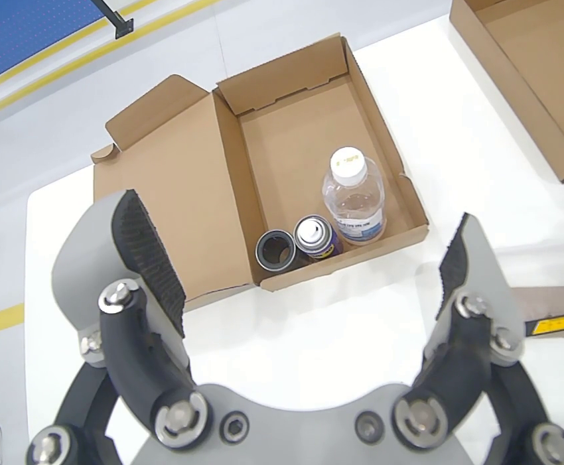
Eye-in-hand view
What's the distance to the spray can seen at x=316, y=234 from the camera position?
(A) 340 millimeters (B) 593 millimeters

(A)

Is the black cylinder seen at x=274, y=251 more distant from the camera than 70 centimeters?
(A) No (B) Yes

(A)

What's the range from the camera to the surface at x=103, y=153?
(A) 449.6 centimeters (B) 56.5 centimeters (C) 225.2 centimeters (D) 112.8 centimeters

(B)

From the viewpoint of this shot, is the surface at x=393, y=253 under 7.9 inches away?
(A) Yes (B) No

(B)

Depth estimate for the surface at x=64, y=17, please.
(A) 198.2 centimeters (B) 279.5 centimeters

(A)

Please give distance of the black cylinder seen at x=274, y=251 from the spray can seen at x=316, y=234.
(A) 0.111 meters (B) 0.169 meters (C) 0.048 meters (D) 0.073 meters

(D)

